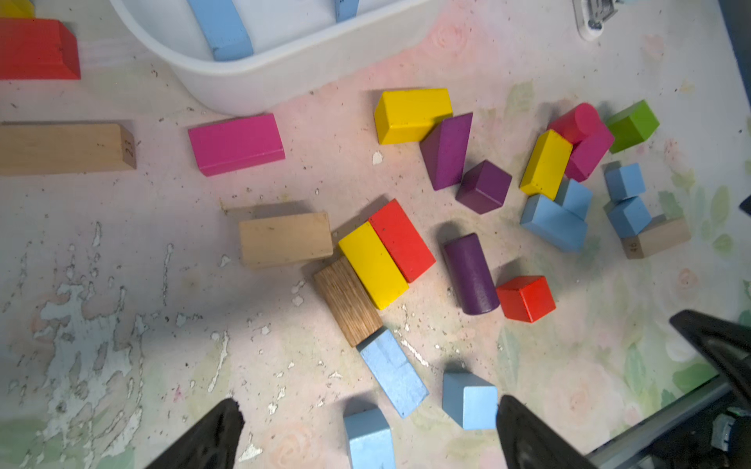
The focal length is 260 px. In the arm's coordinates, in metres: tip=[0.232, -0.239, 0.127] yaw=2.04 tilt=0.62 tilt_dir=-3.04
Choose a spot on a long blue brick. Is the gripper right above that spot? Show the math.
Long blue brick: at (393, 372)
Where the gripper would land: (331, 336)
Error right in the image ≈ 0.046 m
Error up in the image ≈ -0.024 m
Image right, in the arm's axes = (cos(yaw), sin(yaw)) = (cos(2.04), sin(2.04)) = (-0.452, 0.892)
Image up, in the arm's axes = (-sin(yaw), cos(yaw)) = (-0.892, -0.452)
Move = error right * image right + error up * image up = 0.046 * (-0.452, 0.892) + (-0.024) * (-0.892, -0.452) = (0.001, 0.052) m
Goal = tip + move = (0.232, -0.239) + (0.001, 0.052) = (0.233, -0.187) m
Length of the move = sqrt(0.001^2 + 0.052^2) = 0.052 m
Lined up (within 0.02 m)? 0.052 >= 0.02, so no
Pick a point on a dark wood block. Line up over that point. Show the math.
Dark wood block: at (347, 302)
Where the gripper would land: (331, 336)
Error right in the image ≈ 0.010 m
Error up in the image ≈ 0.025 m
Image right, in the arm's axes = (cos(yaw), sin(yaw)) = (cos(2.04), sin(2.04)) = (-0.452, 0.892)
Image up, in the arm's axes = (-sin(yaw), cos(yaw)) = (-0.892, -0.452)
Move = error right * image right + error up * image up = 0.010 * (-0.452, 0.892) + 0.025 * (-0.892, -0.452) = (-0.027, -0.002) m
Goal = tip + move = (0.232, -0.239) + (-0.027, -0.002) = (0.205, -0.241) m
Length of the move = sqrt((-0.027)^2 + (-0.002)^2) = 0.027 m
Lined up before the move (within 0.02 m)? 0.027 >= 0.02, so no
